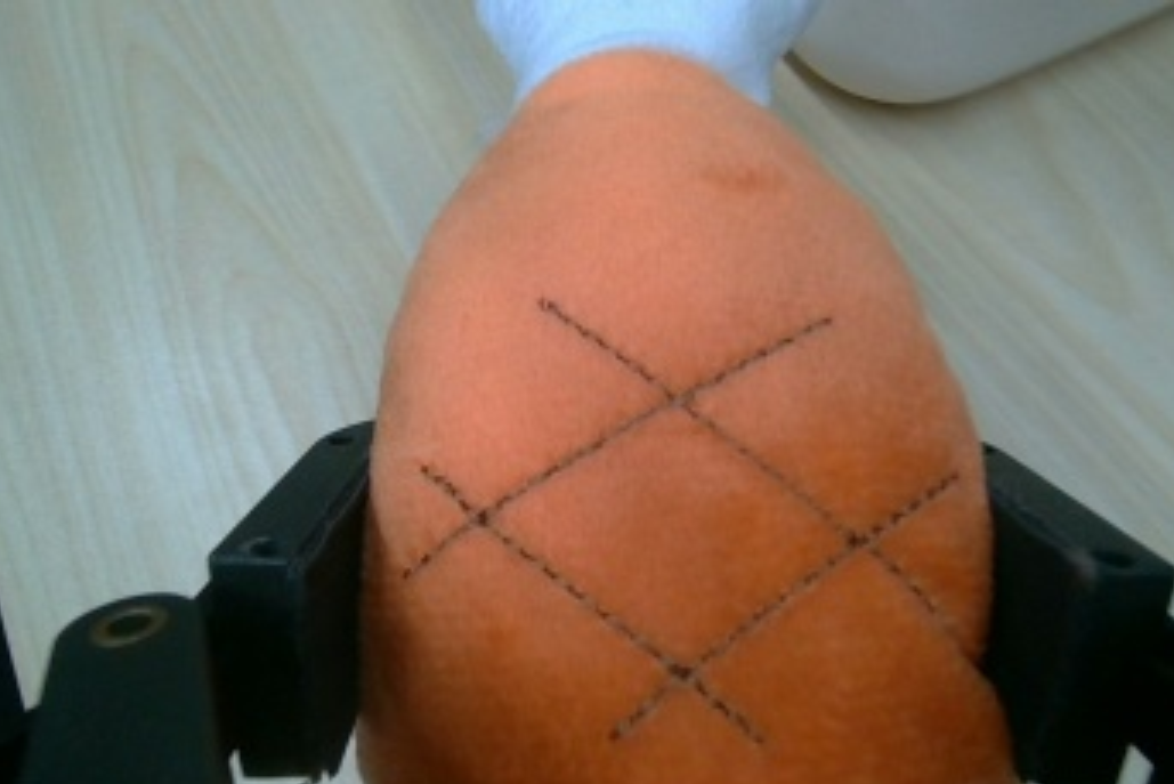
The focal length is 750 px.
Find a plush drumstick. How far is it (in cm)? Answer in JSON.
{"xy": [679, 576], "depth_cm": 6.5}
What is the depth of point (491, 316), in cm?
7.1
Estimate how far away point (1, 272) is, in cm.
17.9
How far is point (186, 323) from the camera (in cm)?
17.1
